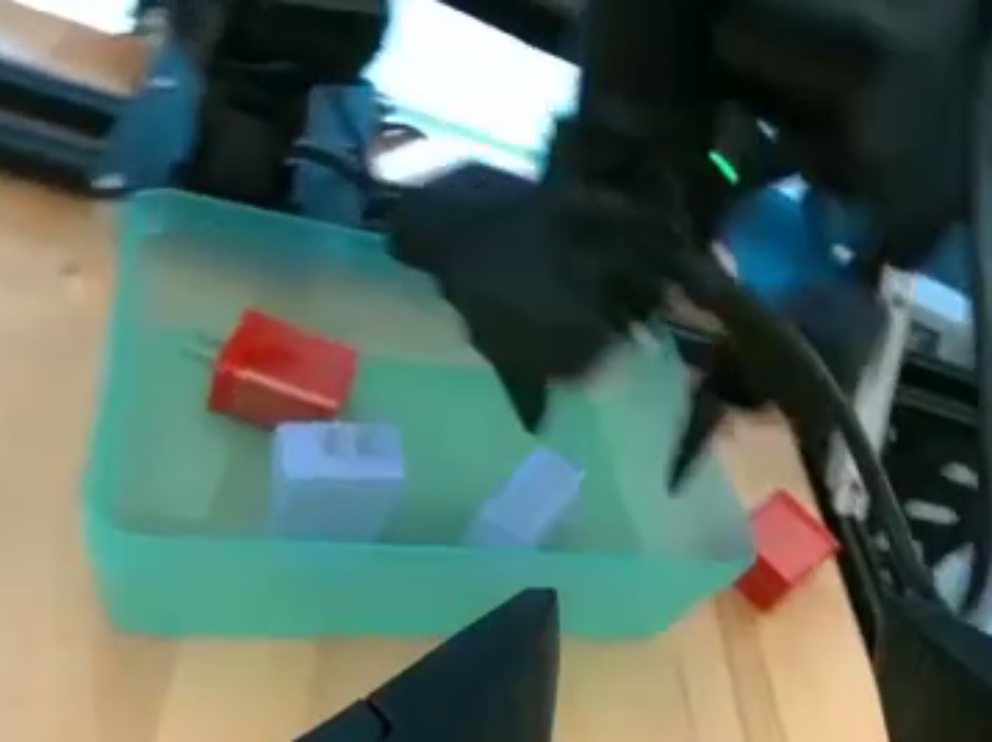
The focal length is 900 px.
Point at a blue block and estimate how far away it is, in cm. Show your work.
Location: (336, 460)
Opposite edges: (271, 479), (401, 483)
Apparent size = sqrt((401 - 271)**2 + (483 - 479)**2) = 130 px
Physical size ~ 4.7 cm
Distance = focal length * physical size / apparent size = 900 * 4.7 / 130 = 32.5 cm
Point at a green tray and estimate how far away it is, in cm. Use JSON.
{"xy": [189, 552], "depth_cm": 28.4}
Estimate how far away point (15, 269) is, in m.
0.40
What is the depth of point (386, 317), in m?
0.46
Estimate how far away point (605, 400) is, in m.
0.51
